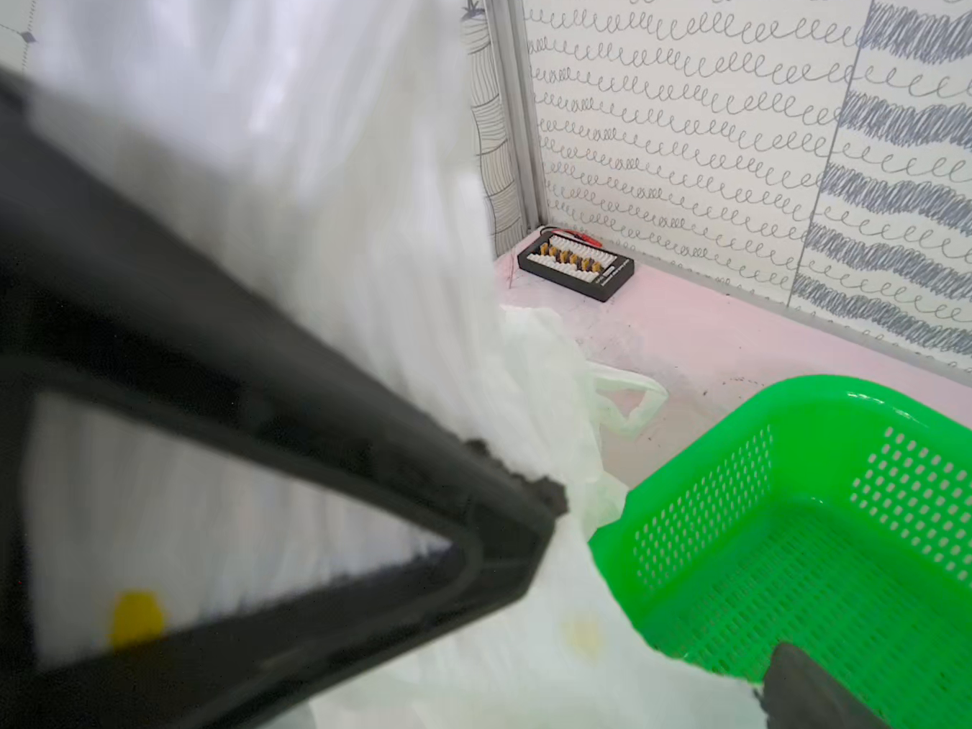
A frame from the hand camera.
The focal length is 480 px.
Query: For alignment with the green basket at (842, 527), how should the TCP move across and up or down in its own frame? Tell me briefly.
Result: It's 9.4 in right and 6.1 in down.
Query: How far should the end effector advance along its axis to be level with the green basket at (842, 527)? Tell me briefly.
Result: Looks like 8.8 in.
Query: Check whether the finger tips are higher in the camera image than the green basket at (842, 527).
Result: No.
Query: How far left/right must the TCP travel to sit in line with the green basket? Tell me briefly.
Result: Around 9.4 in right.
